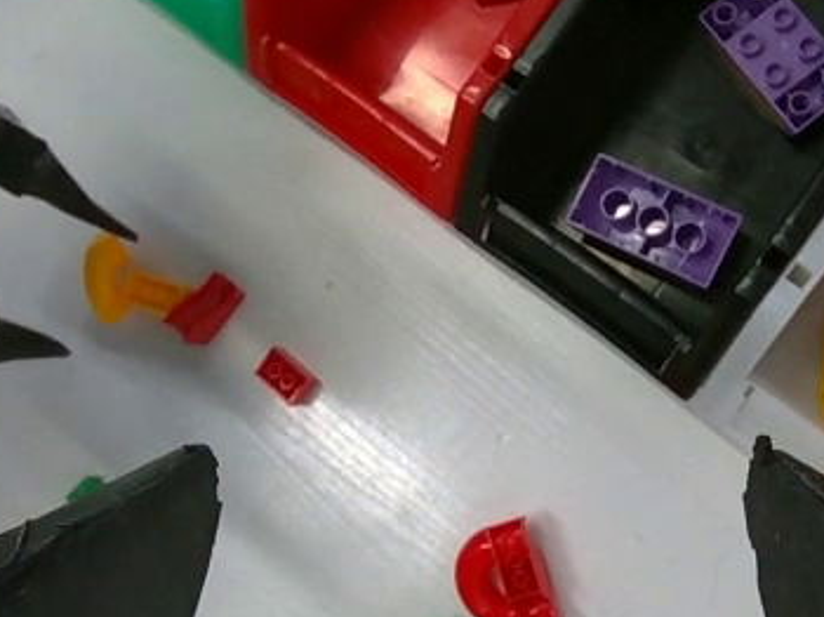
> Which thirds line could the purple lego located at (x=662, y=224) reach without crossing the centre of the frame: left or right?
Right.
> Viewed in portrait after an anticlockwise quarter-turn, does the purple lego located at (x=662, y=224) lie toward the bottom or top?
Top.
